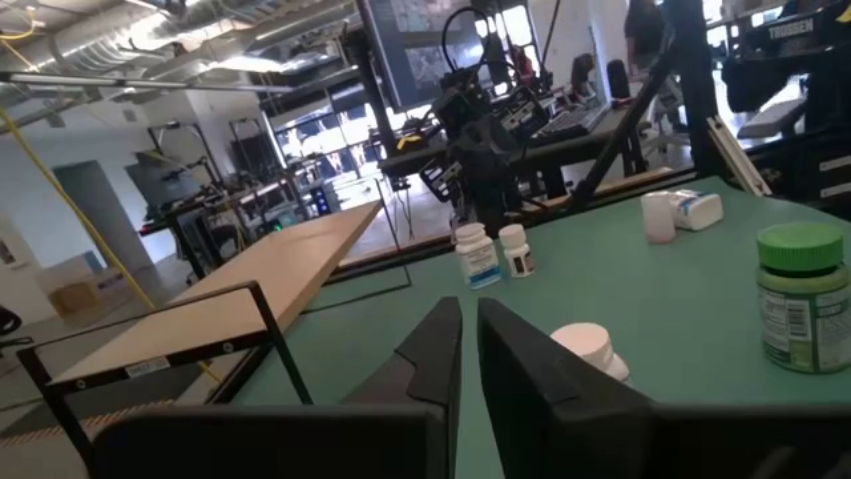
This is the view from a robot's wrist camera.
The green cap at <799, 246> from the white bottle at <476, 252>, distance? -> 36.1 centimetres.
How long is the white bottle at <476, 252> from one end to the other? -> 9.0 centimetres.
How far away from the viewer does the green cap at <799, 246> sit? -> 28.0 centimetres.
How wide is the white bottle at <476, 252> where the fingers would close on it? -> 5.0 centimetres.
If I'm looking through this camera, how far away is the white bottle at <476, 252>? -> 59.4 centimetres.
